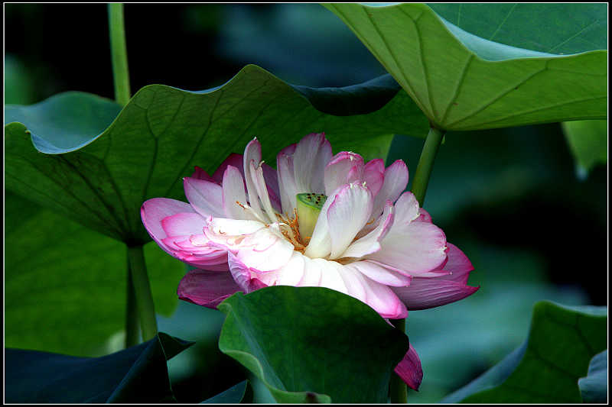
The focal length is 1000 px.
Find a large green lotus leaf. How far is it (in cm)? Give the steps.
Position in the image: (182, 139)
Edge pixels: (8, 169), (411, 102)
Span in pixels = √((411 - 8)² + (169 - 102)²) = 409 px
Actual span ≈ 29.6 cm
Depth = focal length · actual span / span in pixels = 1000 · 29.6 / 409 = 72.4 cm
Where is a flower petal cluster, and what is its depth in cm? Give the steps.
Position in the image: (313, 238)
Edge pixels: (143, 204), (469, 261)
Span in pixels = √((469 - 143)² + (261 - 204)²) = 331 px
Actual span ≈ 20.5 cm
Depth = focal length · actual span / span in pixels = 1000 · 20.5 / 331 = 61.9 cm
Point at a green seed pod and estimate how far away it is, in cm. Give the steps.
Position in the image: (308, 211)
Edge pixels: (303, 238), (312, 193)
Span in pixels = √((312 - 303)² + (238 - 193)²) = 46 px
Actual span ≈ 2.9 cm
Depth = focal length · actual span / span in pixels = 1000 · 2.9 / 46 = 63.0 cm
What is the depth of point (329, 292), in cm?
57.4
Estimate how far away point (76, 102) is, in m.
0.912
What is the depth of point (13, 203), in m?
0.927
